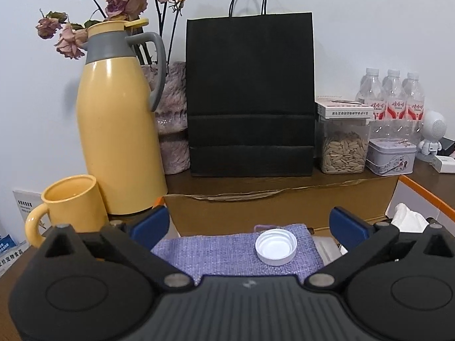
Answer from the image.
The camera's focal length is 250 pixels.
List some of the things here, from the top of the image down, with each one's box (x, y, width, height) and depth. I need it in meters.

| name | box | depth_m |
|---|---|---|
| yellow thermos jug | [77, 19, 90, 196] | 0.321 |
| dried rose | [55, 22, 33, 37] | 0.325 |
| clear plastic bottle | [356, 68, 30, 52] | 0.523 |
| clear plastic bottle | [383, 70, 24, 49] | 0.518 |
| clear plastic bottle | [404, 72, 21, 48] | 0.506 |
| white robot figurine | [418, 111, 28, 44] | 0.500 |
| clear plastic jar | [319, 117, 51, 57] | 0.470 |
| yellow mug | [25, 174, 83, 73] | 0.262 |
| white plastic lid | [255, 229, 42, 37] | 0.166 |

